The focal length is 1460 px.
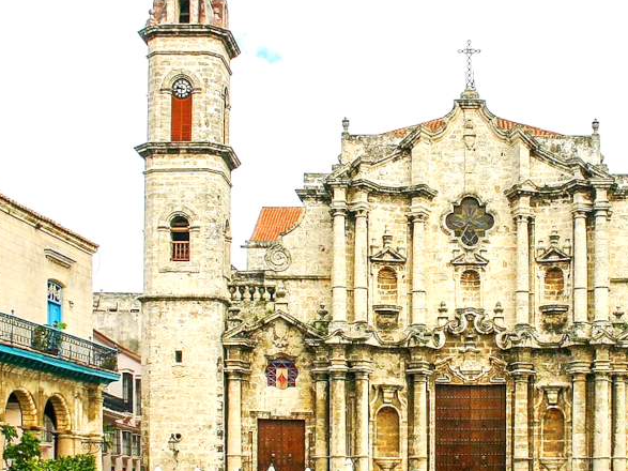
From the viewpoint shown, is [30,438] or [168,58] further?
[168,58]

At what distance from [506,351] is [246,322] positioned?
332 inches

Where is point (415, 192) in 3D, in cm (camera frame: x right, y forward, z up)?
(332, 4758, 142)

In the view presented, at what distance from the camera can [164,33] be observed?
47350mm

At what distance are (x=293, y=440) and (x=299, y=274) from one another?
5.45 m

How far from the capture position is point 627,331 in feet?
151

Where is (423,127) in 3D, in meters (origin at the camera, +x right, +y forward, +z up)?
(3.63, 48.47, 3.58)

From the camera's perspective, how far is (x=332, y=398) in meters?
46.3

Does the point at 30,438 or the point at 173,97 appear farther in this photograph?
the point at 173,97

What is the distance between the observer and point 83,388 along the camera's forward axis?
4107cm

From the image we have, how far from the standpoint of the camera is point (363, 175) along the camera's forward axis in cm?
4779

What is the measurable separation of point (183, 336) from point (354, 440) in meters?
6.37

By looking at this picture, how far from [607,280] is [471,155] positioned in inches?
242

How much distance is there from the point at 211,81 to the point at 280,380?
9.91m

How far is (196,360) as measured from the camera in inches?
1815

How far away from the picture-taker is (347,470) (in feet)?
134

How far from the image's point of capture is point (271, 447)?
155ft

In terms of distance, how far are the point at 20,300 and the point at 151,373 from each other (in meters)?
8.39

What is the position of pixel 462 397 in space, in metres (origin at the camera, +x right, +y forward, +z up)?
(4.84, 47.24, -5.28)

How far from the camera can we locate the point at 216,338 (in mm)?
46491
